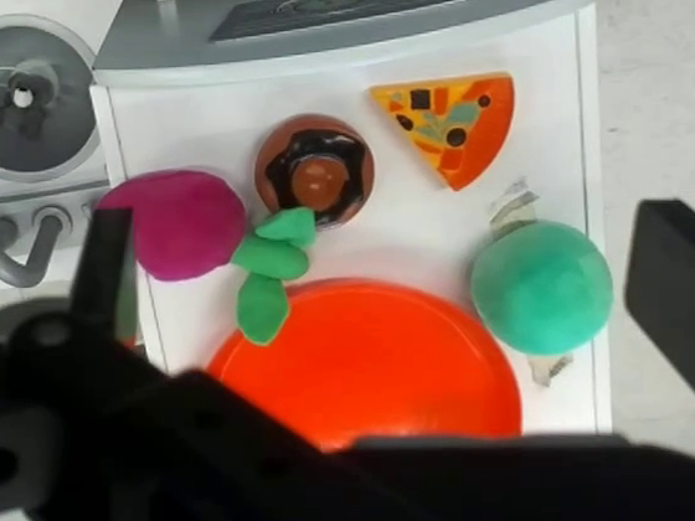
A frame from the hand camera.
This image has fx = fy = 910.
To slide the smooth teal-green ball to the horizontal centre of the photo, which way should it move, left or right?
left
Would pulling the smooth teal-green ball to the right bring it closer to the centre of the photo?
no
